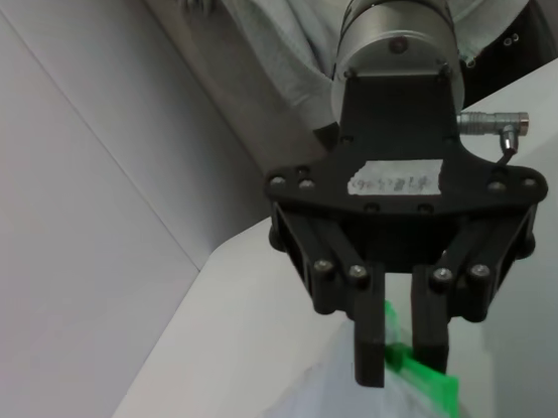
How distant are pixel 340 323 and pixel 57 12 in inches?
23.60

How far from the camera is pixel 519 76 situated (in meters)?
0.809

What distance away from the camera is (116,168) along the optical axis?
2.570 feet

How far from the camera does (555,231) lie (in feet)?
1.343

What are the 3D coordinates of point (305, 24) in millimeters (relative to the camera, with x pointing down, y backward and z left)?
(-247, -829, -36)

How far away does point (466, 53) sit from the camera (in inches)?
30.72

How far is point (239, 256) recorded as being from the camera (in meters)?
0.801

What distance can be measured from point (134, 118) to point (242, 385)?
1.650ft

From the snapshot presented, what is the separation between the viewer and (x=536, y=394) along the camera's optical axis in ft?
0.985

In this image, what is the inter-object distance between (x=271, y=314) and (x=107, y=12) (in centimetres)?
59.8

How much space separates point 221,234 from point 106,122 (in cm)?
24.8

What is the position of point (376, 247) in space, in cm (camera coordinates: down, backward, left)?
(1.3, -20.6, -3.3)

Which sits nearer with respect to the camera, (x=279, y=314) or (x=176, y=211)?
(x=279, y=314)

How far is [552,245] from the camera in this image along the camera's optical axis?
0.398 m

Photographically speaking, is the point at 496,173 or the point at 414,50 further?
the point at 414,50

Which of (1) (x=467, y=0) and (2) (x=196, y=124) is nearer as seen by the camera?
(1) (x=467, y=0)

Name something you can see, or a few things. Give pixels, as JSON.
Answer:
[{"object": "green zipper", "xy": [428, 378]}]

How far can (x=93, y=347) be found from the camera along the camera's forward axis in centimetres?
61.7
